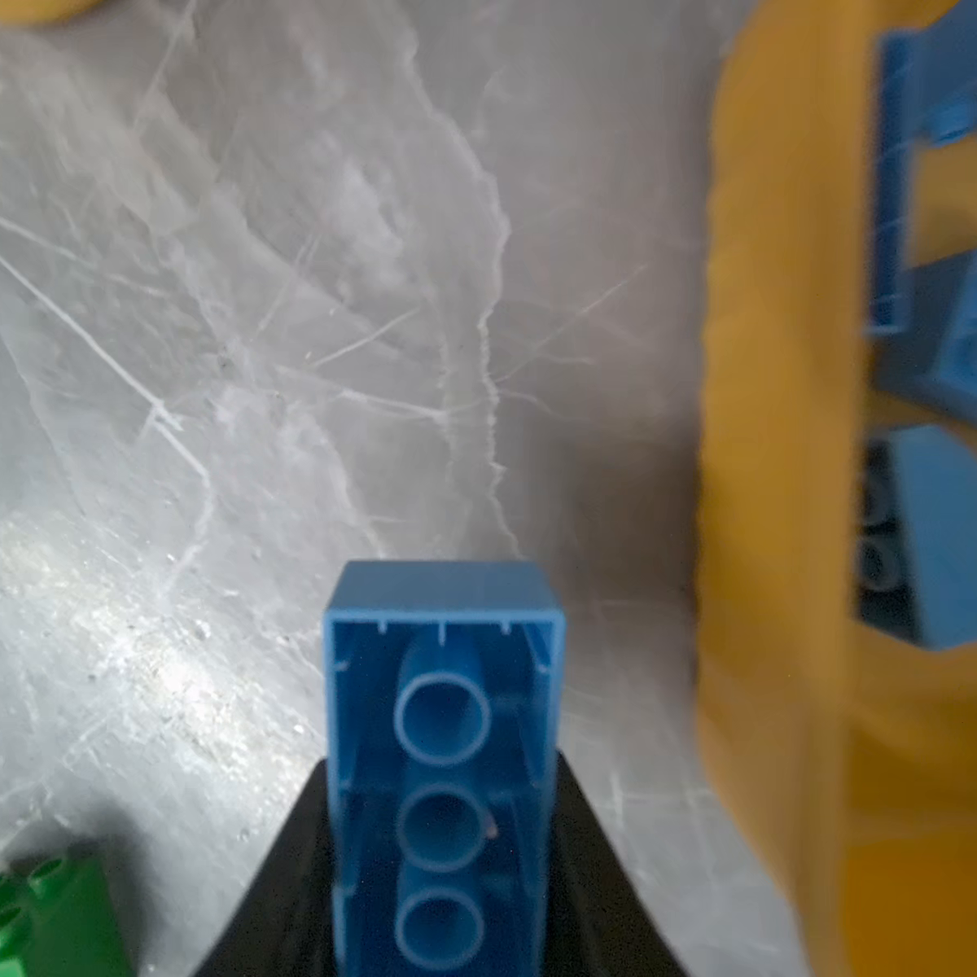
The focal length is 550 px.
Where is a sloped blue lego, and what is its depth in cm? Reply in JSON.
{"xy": [401, 690], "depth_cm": 7.2}
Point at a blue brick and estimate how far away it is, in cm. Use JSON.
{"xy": [971, 567], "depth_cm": 12.4}
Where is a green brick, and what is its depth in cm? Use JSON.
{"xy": [37, 924], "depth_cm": 13.2}
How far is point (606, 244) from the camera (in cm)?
15.2
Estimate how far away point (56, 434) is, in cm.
14.8
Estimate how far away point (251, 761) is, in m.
0.155
